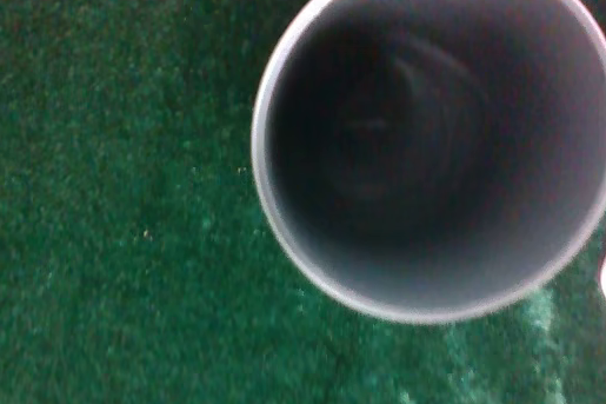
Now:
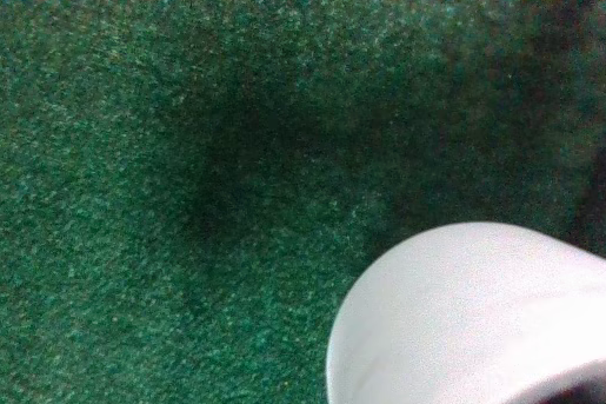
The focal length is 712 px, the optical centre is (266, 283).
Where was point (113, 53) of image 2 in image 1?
out of view
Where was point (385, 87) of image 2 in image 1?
out of view
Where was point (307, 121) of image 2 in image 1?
out of view
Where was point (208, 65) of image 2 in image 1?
out of view
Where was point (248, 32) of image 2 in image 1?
out of view
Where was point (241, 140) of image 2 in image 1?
out of view
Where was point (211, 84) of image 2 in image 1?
out of view
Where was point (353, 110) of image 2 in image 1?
out of view
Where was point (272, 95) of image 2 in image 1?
out of view
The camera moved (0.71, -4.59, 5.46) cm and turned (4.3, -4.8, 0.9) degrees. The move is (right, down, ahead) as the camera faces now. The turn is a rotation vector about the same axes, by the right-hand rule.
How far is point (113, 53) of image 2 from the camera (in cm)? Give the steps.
Match in image 1: out of view, so can't triangulate
Depth ~ 17.8 cm
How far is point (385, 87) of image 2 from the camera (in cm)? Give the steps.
Match in image 1: out of view, so can't triangulate
Depth ~ 17.3 cm
